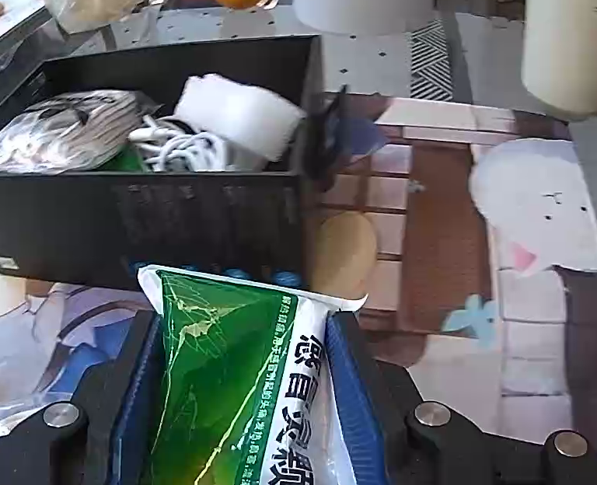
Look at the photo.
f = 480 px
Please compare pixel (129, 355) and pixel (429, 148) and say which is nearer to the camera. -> Pixel (129, 355).
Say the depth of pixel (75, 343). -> 20.2 centimeters.
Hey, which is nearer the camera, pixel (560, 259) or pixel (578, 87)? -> Pixel (560, 259).
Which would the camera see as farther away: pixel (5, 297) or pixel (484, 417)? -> Pixel (5, 297).
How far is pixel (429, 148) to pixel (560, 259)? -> 10.8 centimeters.
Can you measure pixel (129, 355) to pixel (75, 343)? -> 12.8 centimeters.
